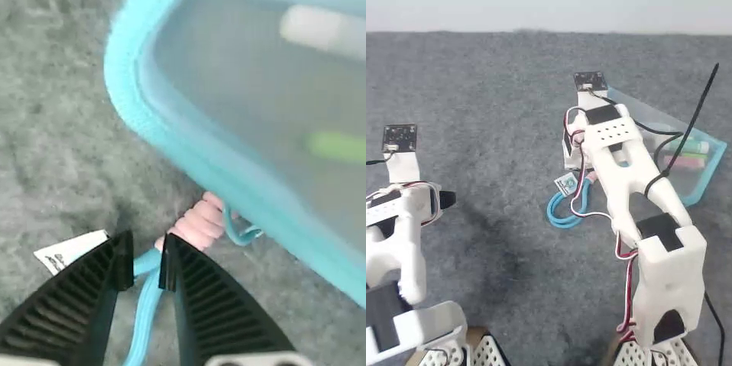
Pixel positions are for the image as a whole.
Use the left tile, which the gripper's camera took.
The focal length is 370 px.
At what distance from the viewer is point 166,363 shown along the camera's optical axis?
0.168 metres

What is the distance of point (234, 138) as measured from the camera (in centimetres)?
14.1

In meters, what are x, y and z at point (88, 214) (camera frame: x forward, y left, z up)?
(0.148, 0.038, -0.013)

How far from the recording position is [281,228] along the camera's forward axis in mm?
133

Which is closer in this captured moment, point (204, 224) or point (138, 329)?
point (204, 224)

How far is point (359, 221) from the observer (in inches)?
5.89

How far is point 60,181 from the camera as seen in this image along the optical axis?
0.476 ft

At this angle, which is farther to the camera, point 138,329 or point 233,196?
point 138,329

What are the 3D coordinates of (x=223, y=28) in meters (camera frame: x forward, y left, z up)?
(0.131, -0.014, 0.054)

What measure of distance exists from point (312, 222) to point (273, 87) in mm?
54

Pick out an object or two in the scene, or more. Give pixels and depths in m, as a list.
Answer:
- blue strap (144, 310): 0.159 m
- white tag (70, 252): 0.149 m

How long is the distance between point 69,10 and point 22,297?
11.8 centimetres

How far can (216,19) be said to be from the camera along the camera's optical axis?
0.428 feet

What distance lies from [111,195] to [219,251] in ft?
0.164

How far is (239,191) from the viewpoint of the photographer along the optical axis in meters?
0.126

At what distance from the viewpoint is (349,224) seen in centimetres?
15.0

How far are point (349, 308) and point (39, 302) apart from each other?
0.421 feet
